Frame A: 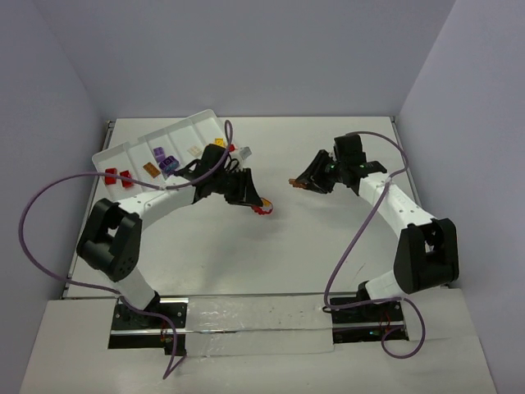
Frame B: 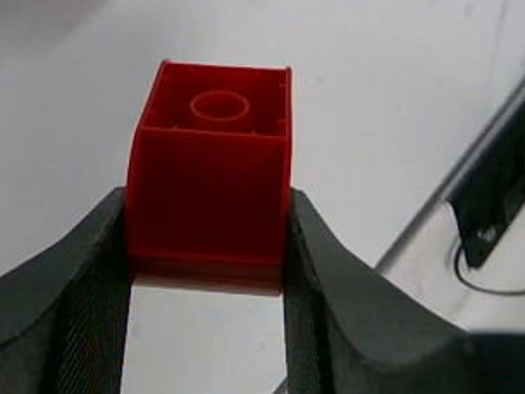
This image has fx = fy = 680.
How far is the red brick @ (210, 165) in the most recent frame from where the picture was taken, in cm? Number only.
12.6
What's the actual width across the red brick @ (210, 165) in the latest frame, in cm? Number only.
3.0
